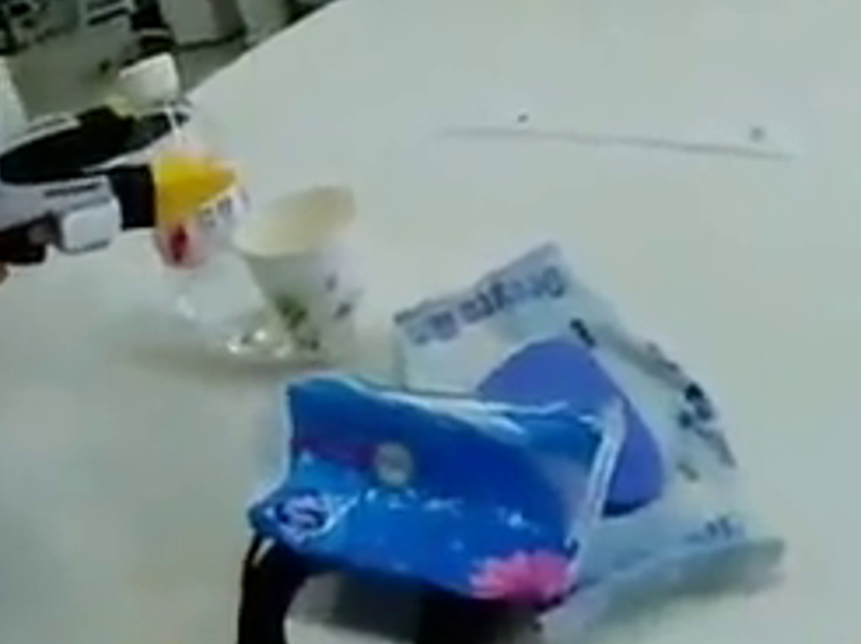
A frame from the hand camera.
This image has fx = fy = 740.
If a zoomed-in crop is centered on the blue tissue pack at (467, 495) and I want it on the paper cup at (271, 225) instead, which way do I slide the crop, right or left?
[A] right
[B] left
B
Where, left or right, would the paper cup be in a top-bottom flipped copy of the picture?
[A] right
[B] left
B
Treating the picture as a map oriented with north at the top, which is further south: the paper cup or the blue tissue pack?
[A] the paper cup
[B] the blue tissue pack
B
